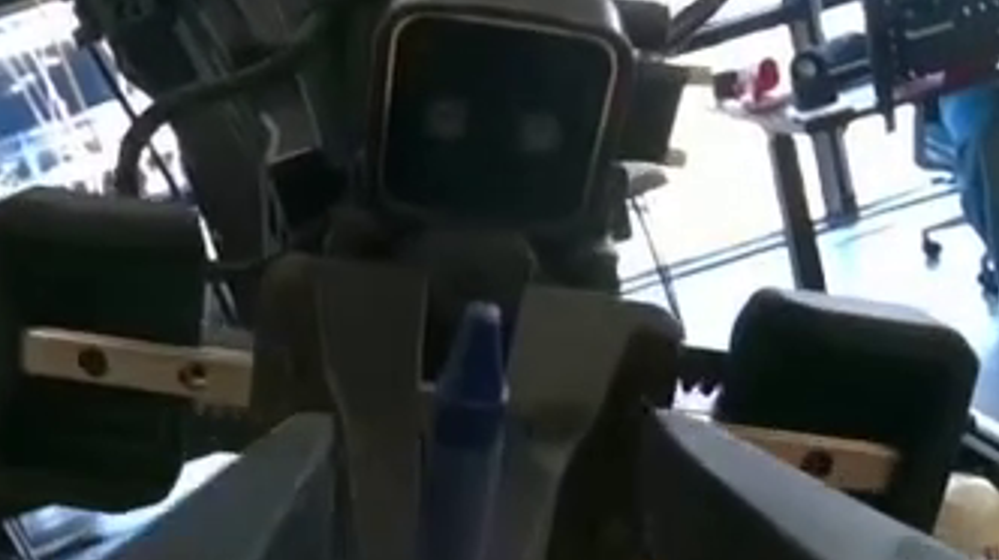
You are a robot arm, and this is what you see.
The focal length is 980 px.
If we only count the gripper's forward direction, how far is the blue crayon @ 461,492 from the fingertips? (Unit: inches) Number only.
0.5
